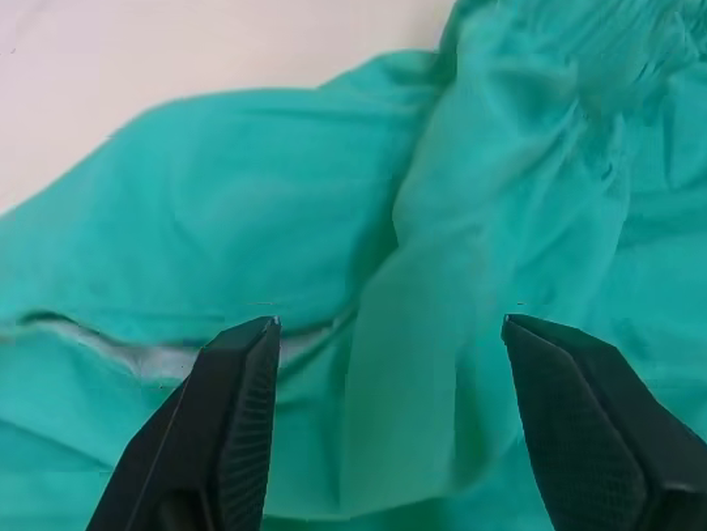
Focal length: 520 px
sensor-to-surface at (11,526) distance: 4.8 inches.
dist the surface at (641,488) to the surface at (550,298): 2.6 inches.
the surface at (536,399) depth value: 3.4 inches.
the surface at (641,488) or the surface at (25,0) farther away: The surface at (25,0).
